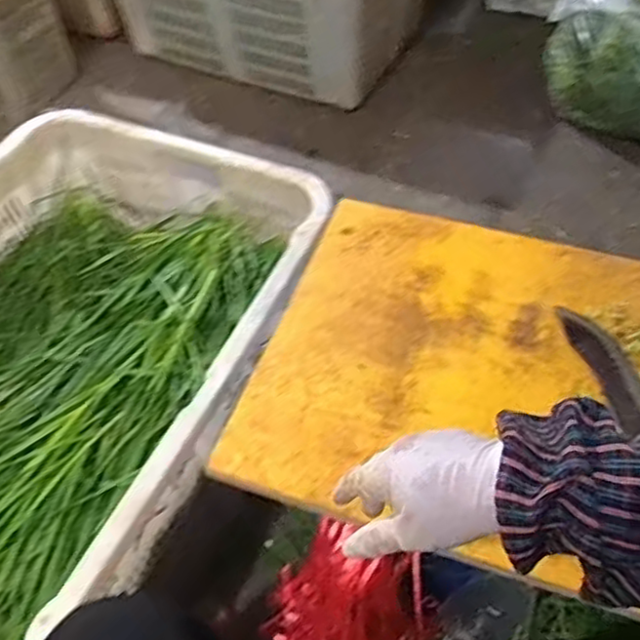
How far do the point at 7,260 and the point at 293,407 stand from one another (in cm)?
59.5

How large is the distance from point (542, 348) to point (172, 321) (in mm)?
462

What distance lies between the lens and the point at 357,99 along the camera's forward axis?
156.3cm

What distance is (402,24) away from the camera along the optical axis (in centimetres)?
164.4

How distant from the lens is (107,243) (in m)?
1.031

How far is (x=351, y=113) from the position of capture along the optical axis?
5.172 ft

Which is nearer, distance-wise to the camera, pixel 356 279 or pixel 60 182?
pixel 356 279

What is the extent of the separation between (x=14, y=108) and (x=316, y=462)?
1276 millimetres

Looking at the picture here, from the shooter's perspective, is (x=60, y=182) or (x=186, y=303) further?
(x=60, y=182)

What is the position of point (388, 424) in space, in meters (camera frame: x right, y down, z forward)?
(0.063, 0.096, 0.637)

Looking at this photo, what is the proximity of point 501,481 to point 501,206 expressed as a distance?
107.5 cm

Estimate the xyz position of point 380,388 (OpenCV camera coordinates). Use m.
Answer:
(0.057, 0.065, 0.655)

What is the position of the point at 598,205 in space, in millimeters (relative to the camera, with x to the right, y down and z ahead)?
(609, -251, 1499)

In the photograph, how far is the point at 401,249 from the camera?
770 mm

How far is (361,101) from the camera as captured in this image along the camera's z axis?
156.6 centimetres

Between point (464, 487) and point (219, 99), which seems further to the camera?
point (219, 99)

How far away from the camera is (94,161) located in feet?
3.586

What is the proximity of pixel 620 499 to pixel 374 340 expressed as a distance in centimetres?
36.7

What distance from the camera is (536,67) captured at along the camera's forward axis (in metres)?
1.566

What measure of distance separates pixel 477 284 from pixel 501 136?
39.85 inches

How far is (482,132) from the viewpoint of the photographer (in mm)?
1673

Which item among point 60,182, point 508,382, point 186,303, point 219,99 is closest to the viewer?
point 508,382

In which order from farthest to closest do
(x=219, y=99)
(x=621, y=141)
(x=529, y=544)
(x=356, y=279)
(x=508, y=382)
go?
(x=219, y=99), (x=621, y=141), (x=356, y=279), (x=508, y=382), (x=529, y=544)
